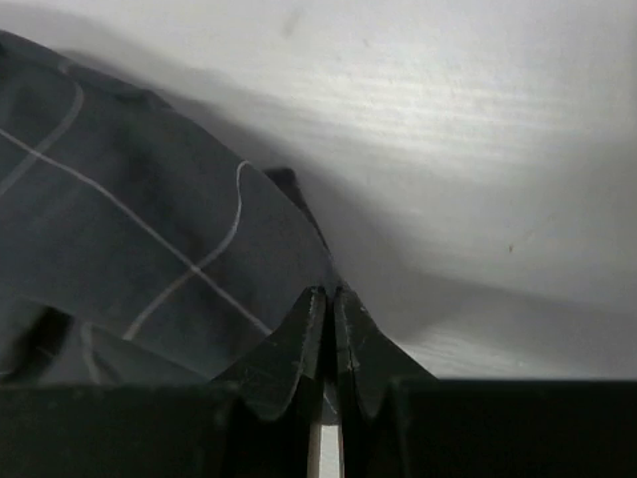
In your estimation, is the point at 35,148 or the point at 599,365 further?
the point at 35,148

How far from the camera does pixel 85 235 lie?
0.192m

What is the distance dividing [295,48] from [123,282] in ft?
0.359

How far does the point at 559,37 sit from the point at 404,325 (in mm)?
114

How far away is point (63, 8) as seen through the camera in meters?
0.247

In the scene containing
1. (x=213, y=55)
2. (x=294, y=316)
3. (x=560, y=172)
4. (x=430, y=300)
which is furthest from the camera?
(x=213, y=55)

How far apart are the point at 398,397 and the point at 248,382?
51 mm

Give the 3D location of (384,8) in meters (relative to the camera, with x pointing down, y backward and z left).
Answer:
(-0.083, -0.187, -0.024)

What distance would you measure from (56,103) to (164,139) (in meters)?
0.053

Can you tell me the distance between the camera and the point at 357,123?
0.198m

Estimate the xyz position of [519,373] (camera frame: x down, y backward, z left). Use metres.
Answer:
(0.048, -0.187, -0.072)

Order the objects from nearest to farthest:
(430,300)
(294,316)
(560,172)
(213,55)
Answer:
(294,316)
(560,172)
(430,300)
(213,55)

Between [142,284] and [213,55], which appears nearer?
[142,284]

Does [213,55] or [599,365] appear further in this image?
[213,55]

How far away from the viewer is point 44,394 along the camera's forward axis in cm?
3.5

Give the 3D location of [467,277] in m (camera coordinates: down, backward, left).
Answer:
(0.014, -0.190, -0.054)

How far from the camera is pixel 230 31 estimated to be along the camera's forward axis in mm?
213

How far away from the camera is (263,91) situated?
0.211 m

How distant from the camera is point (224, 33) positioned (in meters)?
0.215

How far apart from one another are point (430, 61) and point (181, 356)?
133 mm

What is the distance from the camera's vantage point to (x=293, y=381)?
3.19 inches

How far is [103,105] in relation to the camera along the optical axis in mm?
213

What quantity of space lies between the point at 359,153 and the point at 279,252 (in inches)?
1.92
